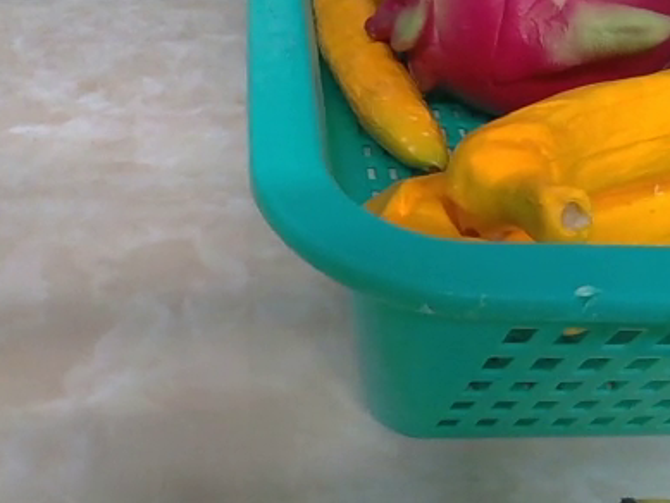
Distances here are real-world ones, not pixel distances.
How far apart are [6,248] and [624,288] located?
0.693ft

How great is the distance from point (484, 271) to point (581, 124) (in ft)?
0.365

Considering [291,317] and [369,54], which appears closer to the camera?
[291,317]

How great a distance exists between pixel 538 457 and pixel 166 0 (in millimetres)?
318

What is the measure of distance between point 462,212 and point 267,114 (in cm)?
6.9

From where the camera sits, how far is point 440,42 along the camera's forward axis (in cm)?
26.8

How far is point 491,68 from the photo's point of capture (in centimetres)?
26.2

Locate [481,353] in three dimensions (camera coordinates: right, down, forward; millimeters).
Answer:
(30, 21, 142)

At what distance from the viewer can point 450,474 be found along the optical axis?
7.55 inches

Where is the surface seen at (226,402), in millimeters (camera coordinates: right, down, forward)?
(-33, 46, 201)

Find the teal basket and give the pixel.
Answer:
[508, 324]

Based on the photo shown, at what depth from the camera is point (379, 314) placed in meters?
0.140

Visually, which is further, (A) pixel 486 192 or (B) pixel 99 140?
(B) pixel 99 140

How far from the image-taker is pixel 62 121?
29.7 cm

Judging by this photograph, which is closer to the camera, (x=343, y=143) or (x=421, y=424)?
(x=421, y=424)

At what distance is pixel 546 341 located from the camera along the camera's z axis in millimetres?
137

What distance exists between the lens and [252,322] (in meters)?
0.225

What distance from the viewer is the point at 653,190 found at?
0.674ft
